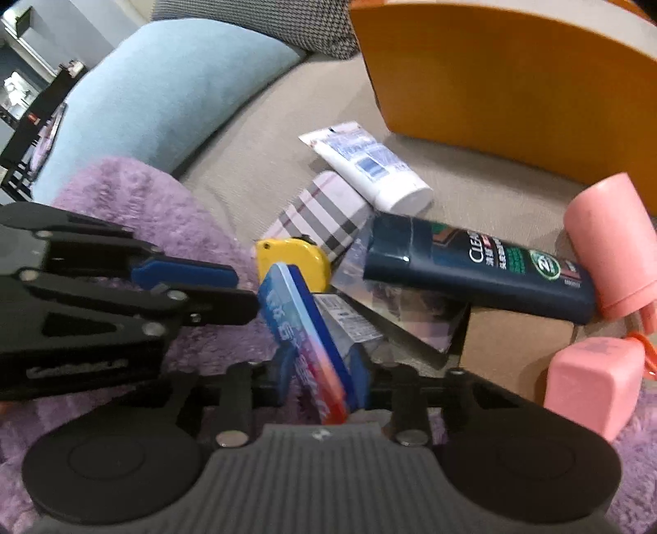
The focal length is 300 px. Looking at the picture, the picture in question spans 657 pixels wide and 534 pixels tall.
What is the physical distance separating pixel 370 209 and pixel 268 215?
0.304 ft

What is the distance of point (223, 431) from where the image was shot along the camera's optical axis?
5.8 centimetres

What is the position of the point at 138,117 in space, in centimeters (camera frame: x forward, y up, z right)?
(26.4, 17.6, -20.4)

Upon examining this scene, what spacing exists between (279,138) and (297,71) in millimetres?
135

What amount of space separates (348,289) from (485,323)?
83 mm

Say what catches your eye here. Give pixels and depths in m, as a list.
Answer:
- flat blue pack [300, 325]: 0.126 m

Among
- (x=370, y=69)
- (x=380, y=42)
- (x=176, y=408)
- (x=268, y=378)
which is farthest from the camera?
(x=370, y=69)

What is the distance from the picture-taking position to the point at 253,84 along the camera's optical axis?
0.323 metres

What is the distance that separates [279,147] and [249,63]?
0.150 meters

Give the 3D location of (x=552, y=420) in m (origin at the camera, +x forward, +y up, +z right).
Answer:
(0.051, -0.034, 0.054)

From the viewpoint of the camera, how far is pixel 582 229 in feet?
0.388

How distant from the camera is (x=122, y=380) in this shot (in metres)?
0.076

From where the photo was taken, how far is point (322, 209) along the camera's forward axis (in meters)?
0.205

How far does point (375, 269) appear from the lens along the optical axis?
123 millimetres

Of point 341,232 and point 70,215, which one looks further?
point 341,232

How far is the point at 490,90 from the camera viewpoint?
5.31 inches

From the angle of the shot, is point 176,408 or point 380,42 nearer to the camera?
point 176,408

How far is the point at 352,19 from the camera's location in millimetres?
135
